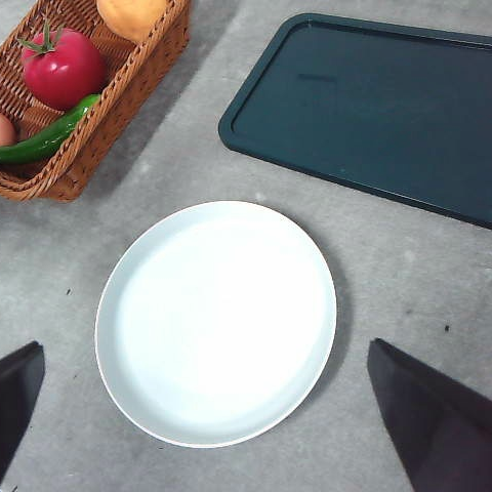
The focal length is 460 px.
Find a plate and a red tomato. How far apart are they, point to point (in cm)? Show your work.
Plate: pixel (216, 319), depth: about 34.9 cm
Red tomato: pixel (63, 67), depth: about 45.7 cm
Offset across the image: about 27.5 cm
Depth offset = 45.7 - 34.9 = 10.8 cm
Straight-line distance = sqrt(offset across the image^2 + depth offset^2) = sqrt(27.5^2 + 10.8^2) = 29.5 cm
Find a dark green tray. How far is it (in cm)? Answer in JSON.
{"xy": [387, 112], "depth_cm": 38.2}
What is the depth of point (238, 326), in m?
0.340
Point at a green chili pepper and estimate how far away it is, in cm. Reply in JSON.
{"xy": [29, 144], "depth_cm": 46.1}
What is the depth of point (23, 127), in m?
0.528
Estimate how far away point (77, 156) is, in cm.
42.6
